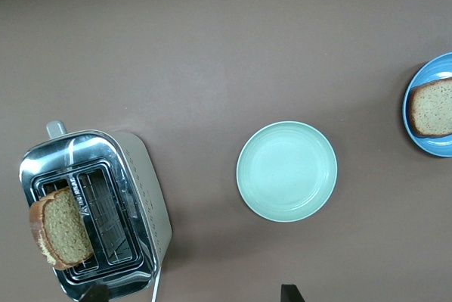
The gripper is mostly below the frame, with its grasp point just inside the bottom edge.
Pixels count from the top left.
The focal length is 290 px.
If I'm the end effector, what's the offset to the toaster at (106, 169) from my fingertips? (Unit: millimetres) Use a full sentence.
Relative to the jaws and in their own frame, the toaster at (106, 169) is 138 mm to the left, 55 mm up and 244 mm forward.

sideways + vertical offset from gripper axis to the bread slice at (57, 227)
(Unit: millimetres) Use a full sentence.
The sideways and vertical offset from the gripper's axis to the bread slice at (57, 227) is 199 mm to the left and 21 mm down.

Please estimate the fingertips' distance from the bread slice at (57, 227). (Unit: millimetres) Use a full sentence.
Measured from the fingertips, the bread slice at (57, 227) is 300 mm away.

